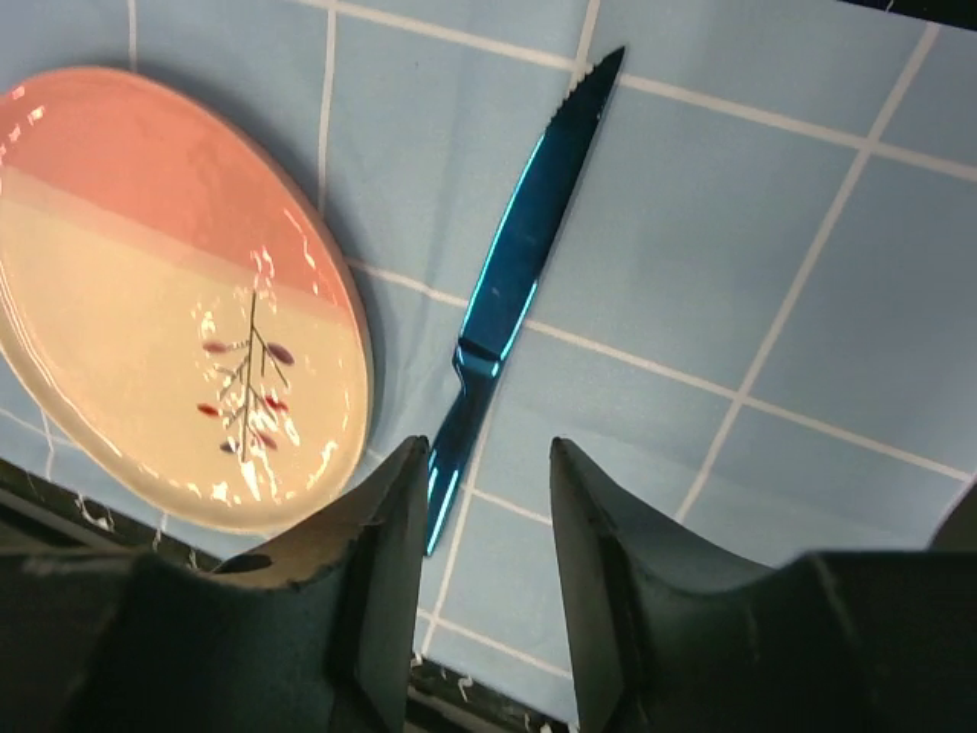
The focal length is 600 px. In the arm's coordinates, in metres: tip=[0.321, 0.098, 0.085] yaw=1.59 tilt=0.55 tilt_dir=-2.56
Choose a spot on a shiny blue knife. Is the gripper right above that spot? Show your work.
Shiny blue knife: pixel (527, 229)
Going straight down, the gripper lands at: (555, 347)
Gap right in the image ≈ -0.010 m
Gap up in the image ≈ 0.041 m
Image right, in the arm's axes = (cos(yaw), sin(yaw)) = (cos(1.59), sin(1.59)) = (-0.019, 1.000)
Image up, in the arm's axes = (-sin(yaw), cos(yaw)) = (-1.000, -0.019)
Move = gap right * image right + gap up * image up = -0.010 * (-0.019, 1.000) + 0.041 * (-1.000, -0.019) = (-0.041, -0.011) m
New position = tip + move = (0.321, 0.098) + (-0.041, -0.011) = (0.280, 0.087) m
Distance to move = sqrt((-0.041)^2 + (-0.011)^2) = 0.042 m
Lined up (within 0.02 m)? 0.042 >= 0.02, so no
